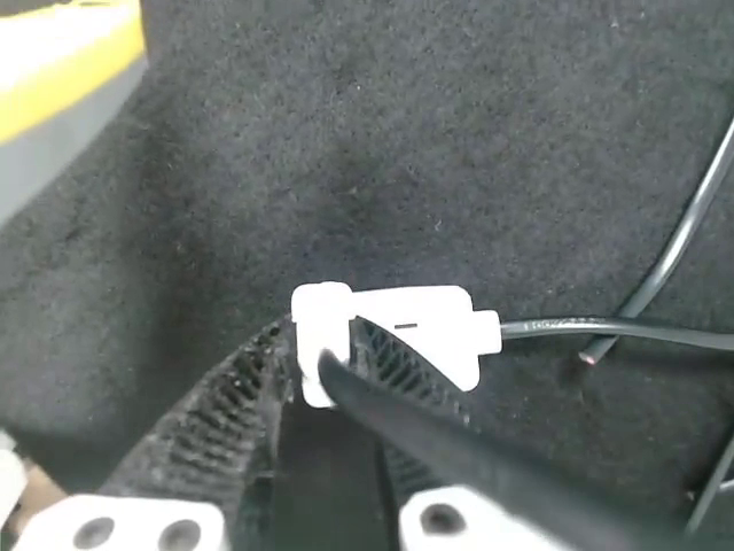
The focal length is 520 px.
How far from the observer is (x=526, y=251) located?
0.148 meters

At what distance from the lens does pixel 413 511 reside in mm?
75

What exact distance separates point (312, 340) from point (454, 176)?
0.202ft

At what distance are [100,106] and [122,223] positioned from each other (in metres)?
0.086

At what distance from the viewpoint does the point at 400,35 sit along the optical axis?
14.5 centimetres

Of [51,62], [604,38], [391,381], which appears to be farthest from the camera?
[604,38]

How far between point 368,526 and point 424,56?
0.139 meters

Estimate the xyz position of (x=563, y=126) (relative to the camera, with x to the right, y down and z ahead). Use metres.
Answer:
(0.056, -0.039, 0.144)

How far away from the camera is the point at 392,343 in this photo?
119 millimetres

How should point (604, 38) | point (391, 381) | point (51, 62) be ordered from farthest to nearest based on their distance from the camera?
point (604, 38) → point (391, 381) → point (51, 62)

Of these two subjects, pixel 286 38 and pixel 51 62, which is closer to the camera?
pixel 51 62

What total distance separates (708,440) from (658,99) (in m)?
0.098

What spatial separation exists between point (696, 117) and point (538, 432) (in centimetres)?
9.8

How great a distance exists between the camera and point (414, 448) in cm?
8.9

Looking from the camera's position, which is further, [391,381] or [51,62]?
[391,381]

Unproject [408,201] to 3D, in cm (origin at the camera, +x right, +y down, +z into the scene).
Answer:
(1.4, -1.9, 14.9)

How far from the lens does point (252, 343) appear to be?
0.120m

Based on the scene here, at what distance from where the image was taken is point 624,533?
6.9 cm

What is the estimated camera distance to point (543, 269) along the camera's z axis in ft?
0.487

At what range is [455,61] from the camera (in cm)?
14.5

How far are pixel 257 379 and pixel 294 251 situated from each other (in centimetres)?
5.2

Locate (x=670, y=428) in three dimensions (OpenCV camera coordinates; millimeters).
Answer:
(90, 47, 151)
